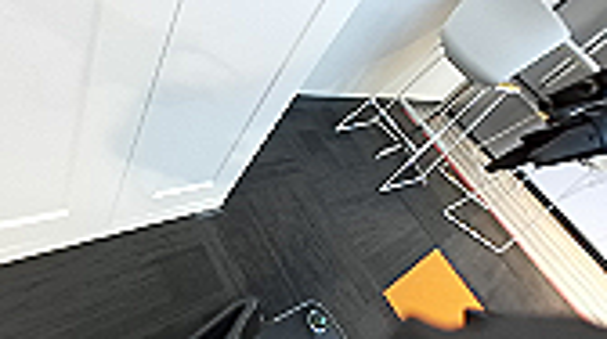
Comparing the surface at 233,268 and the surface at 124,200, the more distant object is the surface at 233,268.
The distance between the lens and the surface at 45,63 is 47.2 cm.
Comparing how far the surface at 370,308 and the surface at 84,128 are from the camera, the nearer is the surface at 84,128.
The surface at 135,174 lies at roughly 80.0 cm from the camera.
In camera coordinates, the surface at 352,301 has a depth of 129.9 cm.
